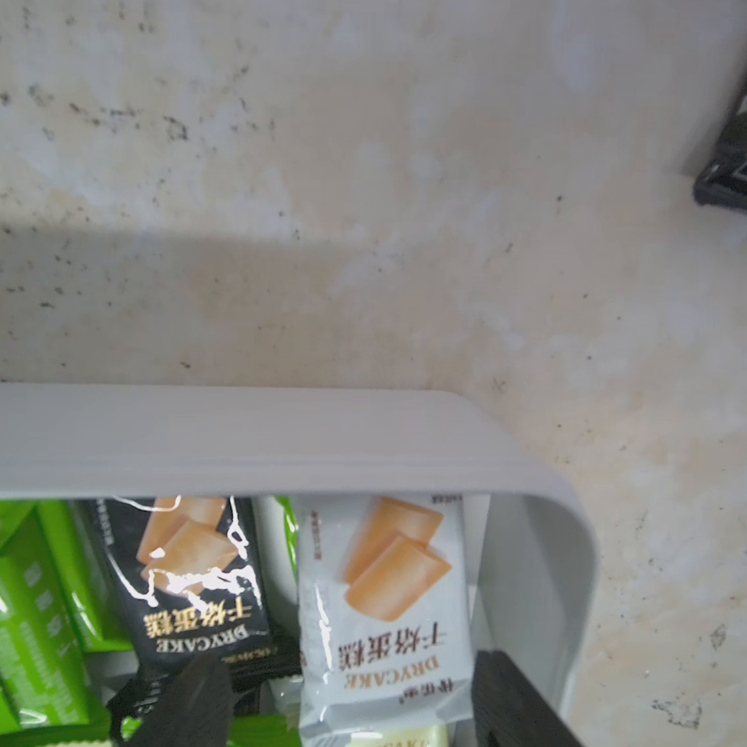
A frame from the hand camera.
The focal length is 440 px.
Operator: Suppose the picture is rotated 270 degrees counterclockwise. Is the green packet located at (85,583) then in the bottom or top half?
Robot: Top
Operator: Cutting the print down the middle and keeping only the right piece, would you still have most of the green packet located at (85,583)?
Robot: No
